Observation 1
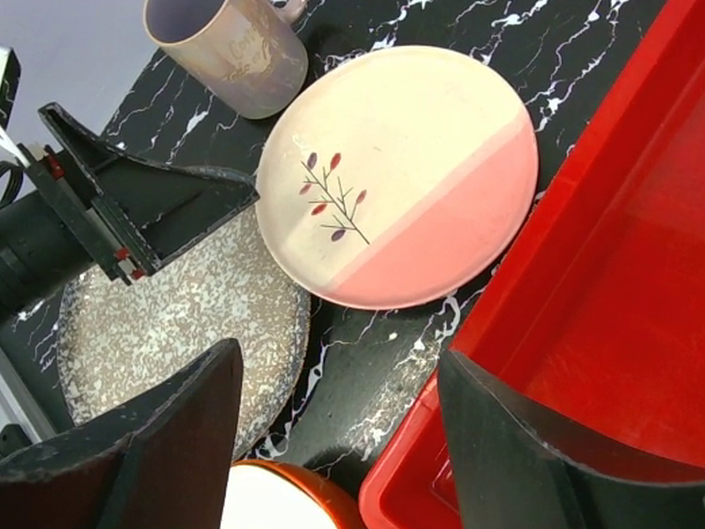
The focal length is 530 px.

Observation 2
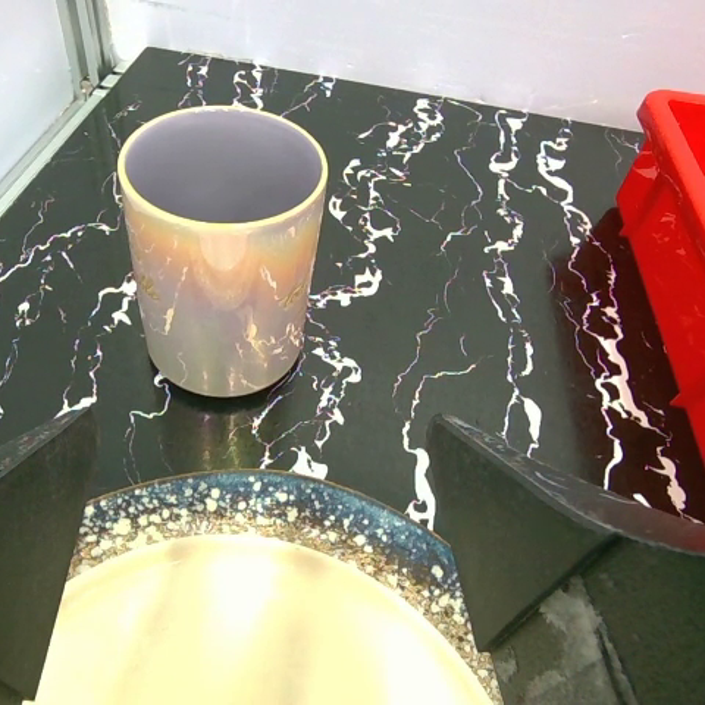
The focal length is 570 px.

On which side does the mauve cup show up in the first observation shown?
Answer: left
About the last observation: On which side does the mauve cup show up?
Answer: left
